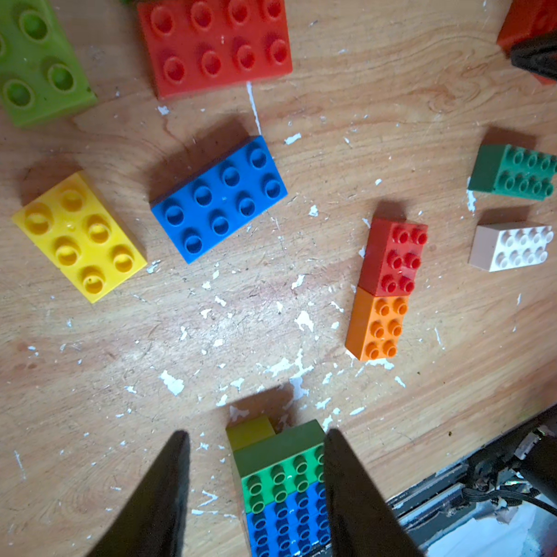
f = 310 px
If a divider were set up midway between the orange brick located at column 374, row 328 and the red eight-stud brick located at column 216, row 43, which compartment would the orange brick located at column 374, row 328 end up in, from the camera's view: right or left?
right
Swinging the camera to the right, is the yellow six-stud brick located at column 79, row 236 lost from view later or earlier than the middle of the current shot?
earlier
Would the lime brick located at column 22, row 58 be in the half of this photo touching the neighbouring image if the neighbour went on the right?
no
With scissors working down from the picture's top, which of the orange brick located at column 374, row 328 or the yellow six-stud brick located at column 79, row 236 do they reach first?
the yellow six-stud brick
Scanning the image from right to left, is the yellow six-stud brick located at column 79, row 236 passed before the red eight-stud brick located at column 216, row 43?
no
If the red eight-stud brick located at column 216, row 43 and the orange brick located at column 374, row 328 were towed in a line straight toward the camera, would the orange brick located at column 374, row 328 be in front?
no
